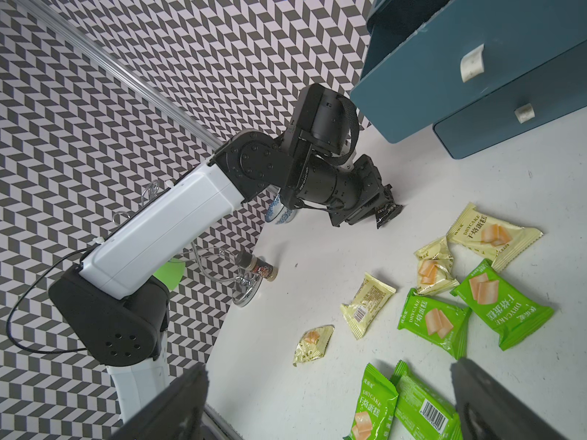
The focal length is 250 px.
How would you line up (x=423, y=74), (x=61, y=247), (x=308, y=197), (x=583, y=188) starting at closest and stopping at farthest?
(x=423, y=74) < (x=583, y=188) < (x=308, y=197) < (x=61, y=247)

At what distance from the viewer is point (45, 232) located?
0.623m

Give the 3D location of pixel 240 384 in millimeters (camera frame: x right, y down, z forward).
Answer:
(-102, 302, 482)

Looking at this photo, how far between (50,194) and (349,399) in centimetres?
78.7

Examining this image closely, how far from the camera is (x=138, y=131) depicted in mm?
768

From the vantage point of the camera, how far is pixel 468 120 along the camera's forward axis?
29.0cm

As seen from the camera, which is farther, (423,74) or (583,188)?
(583,188)

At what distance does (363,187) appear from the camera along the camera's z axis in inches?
15.22

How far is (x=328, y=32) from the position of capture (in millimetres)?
512

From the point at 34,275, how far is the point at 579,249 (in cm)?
93.9

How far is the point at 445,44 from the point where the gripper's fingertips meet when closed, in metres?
0.212

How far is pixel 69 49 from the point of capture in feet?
2.312

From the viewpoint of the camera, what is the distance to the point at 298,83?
62.2 cm

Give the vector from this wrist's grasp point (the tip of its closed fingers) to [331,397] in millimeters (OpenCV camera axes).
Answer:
(39, 166, 225)

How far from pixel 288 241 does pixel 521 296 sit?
0.461 m

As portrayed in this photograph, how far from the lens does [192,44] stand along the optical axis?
63.0cm

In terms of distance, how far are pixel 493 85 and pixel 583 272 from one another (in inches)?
6.58

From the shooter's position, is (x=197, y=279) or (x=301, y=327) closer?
(x=301, y=327)

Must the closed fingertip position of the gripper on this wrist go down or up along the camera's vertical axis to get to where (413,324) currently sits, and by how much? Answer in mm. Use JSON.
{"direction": "down", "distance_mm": 57}

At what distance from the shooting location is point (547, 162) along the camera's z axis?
0.253 meters

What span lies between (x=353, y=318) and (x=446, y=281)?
129 mm

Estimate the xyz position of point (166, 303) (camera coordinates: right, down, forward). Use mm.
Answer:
(-180, 112, 361)

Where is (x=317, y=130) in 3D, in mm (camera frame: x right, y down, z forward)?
(32, -105, 311)

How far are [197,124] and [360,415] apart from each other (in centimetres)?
85.0

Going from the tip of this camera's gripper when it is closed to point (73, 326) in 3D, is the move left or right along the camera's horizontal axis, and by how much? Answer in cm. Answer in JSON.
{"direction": "left", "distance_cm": 26.1}

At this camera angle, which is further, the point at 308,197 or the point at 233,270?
the point at 233,270

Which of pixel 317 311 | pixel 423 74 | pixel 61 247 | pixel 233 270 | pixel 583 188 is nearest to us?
pixel 423 74
